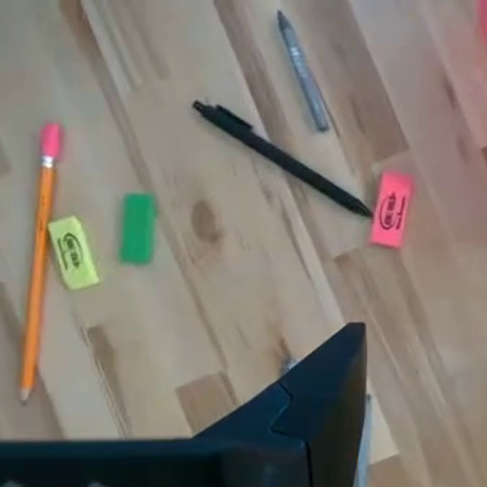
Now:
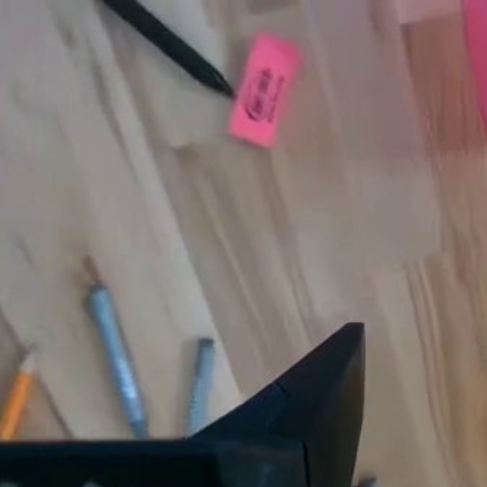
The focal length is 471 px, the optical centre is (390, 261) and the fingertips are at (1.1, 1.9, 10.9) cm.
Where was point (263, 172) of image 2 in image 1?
[396, 265]
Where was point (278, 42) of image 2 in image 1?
[397, 175]
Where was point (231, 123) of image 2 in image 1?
[372, 234]
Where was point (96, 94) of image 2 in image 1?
[285, 230]
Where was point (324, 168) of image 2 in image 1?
[439, 256]
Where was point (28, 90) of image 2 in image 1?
[245, 234]
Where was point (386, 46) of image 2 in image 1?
[472, 165]
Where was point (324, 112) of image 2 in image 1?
[434, 217]
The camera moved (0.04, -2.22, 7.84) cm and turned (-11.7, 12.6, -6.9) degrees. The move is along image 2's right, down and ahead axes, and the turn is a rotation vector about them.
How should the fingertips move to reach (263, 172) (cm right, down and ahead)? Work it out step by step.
In image 1: (396, 265)
Lens distortion: small
Without the rotation = (396, 265) rotated by (11.7, -12.6, 6.9) degrees = (295, 161)
Disparity in x = 295 - 263 = 32 px
Pixels from centre = 295 - 390 = -95 px
Depth = (focal length * move right - pixels from centre * move ahead) / disparity = (471 * 0.04 - (-95) * 7.84) / 32 = (18.84 - (-744.8)) / 32 = 763.64 / 32 = 23.9 cm
Right of the camera = (x - centre x) * depth / focal length = (263 - 390) * 23.9 / 471 = -6.4 cm
Down from the camera = (y - centre y) * depth / focal length = (172 - 261) * 23.9 / 471 = -4.5 cm
Offset = (right, down, depth) - fingertips = (-6.4, -4.5, 23.9) - (1.1, 1.9, 10.9) = (-7.5, -6.4, 13.0) cm
Between the fingers? no
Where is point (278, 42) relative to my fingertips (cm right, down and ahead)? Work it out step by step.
In image 1: (397, 175)
Lens distortion: small, but the point shifts too little to triangulate reliably
Depth ≈ 22.1 cm
Right of the camera = (x - centre x) * depth / focal length = (278 - 390) * 22.1 / 471 = -5.3 cm
Down from the camera = (y - centre y) * depth / focal length = (42 - 261) * 22.1 / 471 = -10.3 cm
Offset = (right, down, depth) - fingertips = (-5.3, -10.3, 22.1) - (1.1, 1.9, 10.9) = (-6.4, -12.2, 11.2) cm
Between the fingers? no
